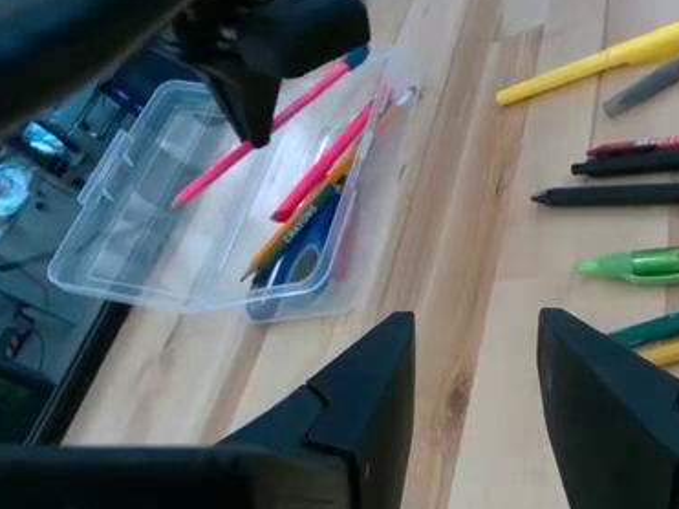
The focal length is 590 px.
For this image, determine the depth of the spot at pixel (107, 266). Roughly is fine.
Answer:
48 cm.
Compute the depth of the spot at pixel (6, 176) in camera coordinates. Roughly is fine.
Answer:
379 cm.
Can you tell how far the spot at pixel (405, 4) is from the camera? Roughly is fine.
Answer:
55 cm.
